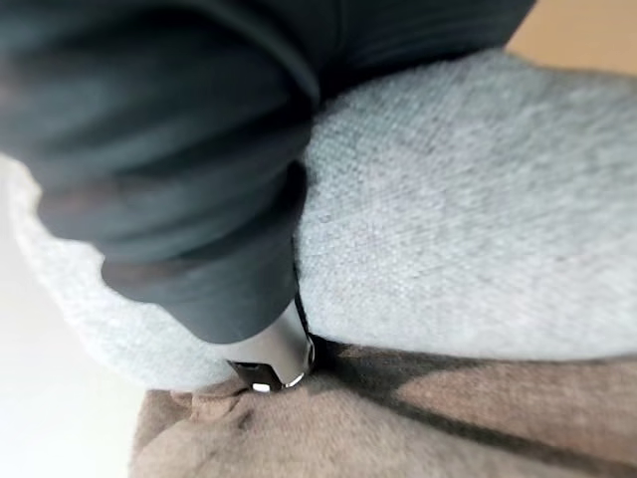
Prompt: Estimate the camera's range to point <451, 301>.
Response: 2.6 in

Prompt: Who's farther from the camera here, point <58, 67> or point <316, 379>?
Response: Point <316, 379>

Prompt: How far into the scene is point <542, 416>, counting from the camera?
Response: 2.9 in

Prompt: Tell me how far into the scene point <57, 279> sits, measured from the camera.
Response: 3.0 in

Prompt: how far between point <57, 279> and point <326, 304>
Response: 2.7 in

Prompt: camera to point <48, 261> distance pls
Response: 2.9 in

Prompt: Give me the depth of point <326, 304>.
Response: 2.9 in

